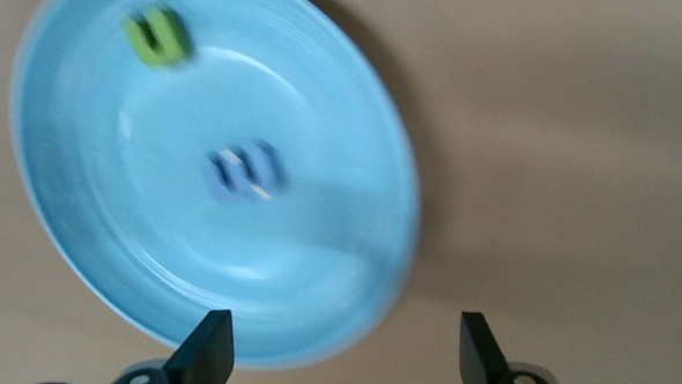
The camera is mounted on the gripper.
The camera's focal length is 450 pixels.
Hey, is the hand aimed at the blue plate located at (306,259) to within about 4cm?
=> yes
